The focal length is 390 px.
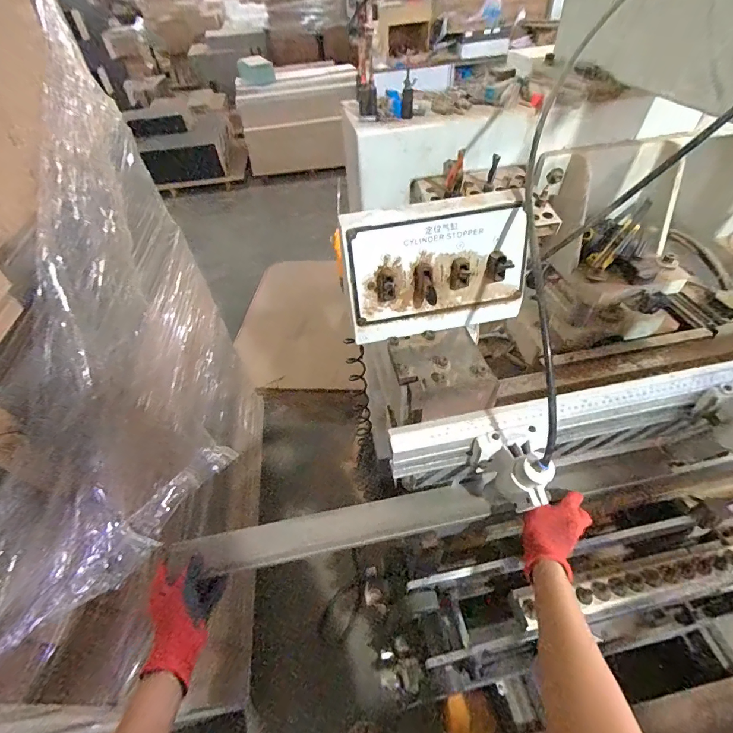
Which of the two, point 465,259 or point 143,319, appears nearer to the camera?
point 465,259

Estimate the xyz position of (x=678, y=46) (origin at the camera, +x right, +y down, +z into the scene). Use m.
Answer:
(0.432, -0.444, 0.543)

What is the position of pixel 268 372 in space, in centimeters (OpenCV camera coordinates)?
(-49.7, 3.2, 199.3)

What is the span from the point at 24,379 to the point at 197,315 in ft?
2.350

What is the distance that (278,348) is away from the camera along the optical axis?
2045 mm

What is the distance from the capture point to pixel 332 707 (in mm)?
1205

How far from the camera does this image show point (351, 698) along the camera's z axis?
46.84 inches

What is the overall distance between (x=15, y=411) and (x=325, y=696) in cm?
126.3

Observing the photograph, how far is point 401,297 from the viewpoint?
48.5 centimetres

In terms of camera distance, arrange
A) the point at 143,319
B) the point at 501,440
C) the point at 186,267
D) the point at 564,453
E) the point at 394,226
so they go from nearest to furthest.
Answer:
the point at 394,226
the point at 501,440
the point at 564,453
the point at 143,319
the point at 186,267

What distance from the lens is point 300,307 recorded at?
2082 millimetres

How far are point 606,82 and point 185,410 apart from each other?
3.601 feet

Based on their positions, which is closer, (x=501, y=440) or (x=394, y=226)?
(x=394, y=226)

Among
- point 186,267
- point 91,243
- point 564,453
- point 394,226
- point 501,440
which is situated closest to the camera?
point 394,226

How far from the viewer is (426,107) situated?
664 millimetres

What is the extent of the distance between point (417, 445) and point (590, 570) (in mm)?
475

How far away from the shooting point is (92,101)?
724mm

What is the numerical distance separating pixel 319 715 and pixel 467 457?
1184 millimetres

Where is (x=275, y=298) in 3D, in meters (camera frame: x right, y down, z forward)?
(-0.501, -0.374, 2.154)

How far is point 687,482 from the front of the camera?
2.545ft

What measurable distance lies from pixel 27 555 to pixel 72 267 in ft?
1.362

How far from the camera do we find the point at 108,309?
72.3 centimetres
